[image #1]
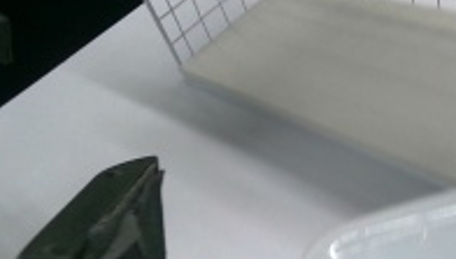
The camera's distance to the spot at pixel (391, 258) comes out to 20.9 centimetres.
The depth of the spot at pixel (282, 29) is 46.2 centimetres.
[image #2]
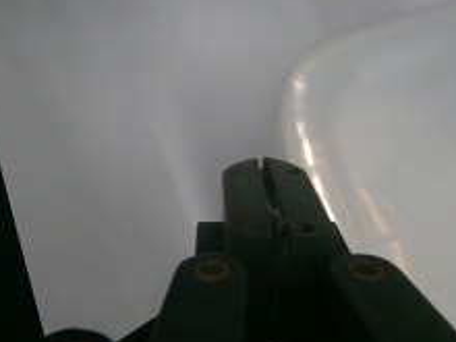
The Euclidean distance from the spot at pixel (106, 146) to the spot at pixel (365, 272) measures 13.7 centimetres.
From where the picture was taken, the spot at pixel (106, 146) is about 18.5 centimetres away.
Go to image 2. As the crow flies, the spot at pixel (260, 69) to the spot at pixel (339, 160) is 5.2 centimetres.
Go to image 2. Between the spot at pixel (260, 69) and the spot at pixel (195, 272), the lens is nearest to the spot at pixel (195, 272).
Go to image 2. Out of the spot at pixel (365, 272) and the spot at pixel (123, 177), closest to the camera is the spot at pixel (365, 272).
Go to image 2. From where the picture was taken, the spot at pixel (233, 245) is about 7.8 centimetres away.
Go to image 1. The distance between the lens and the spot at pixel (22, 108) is 55.6 centimetres.
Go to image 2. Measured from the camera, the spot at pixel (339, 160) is 18.2 centimetres away.
